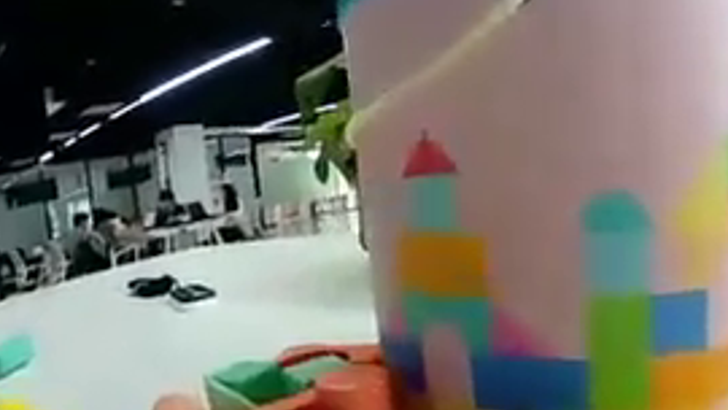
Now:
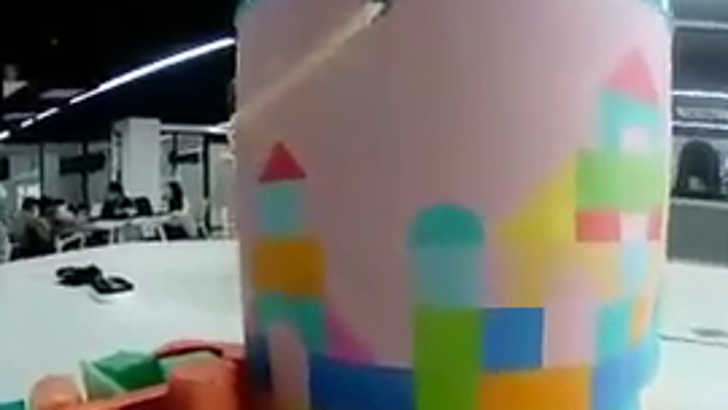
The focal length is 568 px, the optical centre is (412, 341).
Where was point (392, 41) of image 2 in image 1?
[536, 29]
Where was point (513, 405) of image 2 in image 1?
[682, 388]
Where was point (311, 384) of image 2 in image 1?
[475, 383]
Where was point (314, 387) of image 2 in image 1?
[478, 385]
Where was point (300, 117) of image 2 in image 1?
[444, 111]
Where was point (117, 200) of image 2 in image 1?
[169, 208]
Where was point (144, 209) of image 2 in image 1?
[197, 214]
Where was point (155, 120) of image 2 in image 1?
[198, 125]
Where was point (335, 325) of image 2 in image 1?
[502, 321]
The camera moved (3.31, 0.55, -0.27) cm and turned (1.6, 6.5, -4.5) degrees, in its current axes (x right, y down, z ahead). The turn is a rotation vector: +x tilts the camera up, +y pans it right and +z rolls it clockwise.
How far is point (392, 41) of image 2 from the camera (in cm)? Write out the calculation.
Same point in image 1: (536, 29)
Lens distortion: too large to triangulate
Depth by eye ≈ 15.3 cm
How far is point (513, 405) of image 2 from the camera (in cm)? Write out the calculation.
Same point in image 1: (682, 388)
Lens distortion: too large to triangulate
Depth by eye ≈ 18.0 cm
